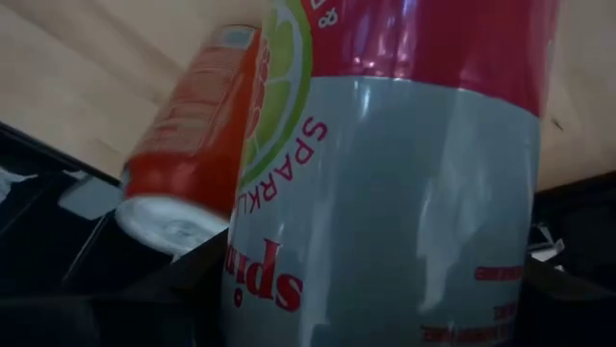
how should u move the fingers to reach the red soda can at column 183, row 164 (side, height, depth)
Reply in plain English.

5.8 cm to the left, 1.9 cm up and 1.4 cm forward, relative to the hand.

